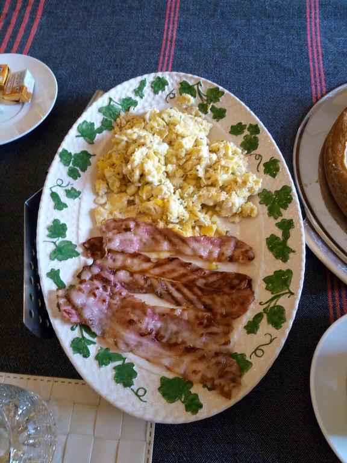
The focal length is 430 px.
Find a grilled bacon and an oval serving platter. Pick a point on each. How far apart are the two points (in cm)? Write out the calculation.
Grilled bacon: pixel (156, 333), depth ≈ 40.4 cm
Oval serving platter: pixel (264, 270), depth ≈ 42.5 cm
Difference across the image ≈ 11.9 cm
Depth difference = 42.5 - 40.4 = 2.1 cm
Distance = sqrt(difference across the image^2 + depth difference^2) = sqrt(11.9^2 + 2.1^2) = 12.1 cm
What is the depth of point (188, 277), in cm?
42.8
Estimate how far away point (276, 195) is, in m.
0.450
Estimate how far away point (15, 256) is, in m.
0.460
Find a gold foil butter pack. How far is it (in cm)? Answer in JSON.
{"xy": [19, 87], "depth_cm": 50.7}
